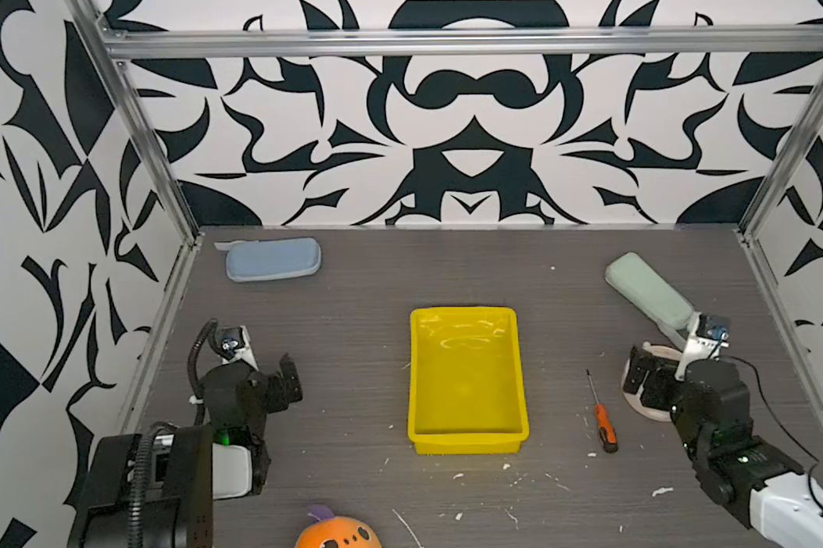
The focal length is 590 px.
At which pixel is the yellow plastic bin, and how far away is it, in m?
(466, 393), 1.004 m
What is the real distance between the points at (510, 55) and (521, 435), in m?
0.618
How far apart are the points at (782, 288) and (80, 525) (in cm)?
122.6
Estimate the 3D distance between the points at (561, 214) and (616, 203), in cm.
11.5
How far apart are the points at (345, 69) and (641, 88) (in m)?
0.513
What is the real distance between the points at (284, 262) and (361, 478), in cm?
45.8
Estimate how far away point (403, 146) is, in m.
1.135
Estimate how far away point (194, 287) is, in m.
1.193
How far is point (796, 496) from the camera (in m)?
0.568
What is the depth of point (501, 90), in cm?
104.3
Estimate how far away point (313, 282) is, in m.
1.145
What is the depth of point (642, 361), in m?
0.779
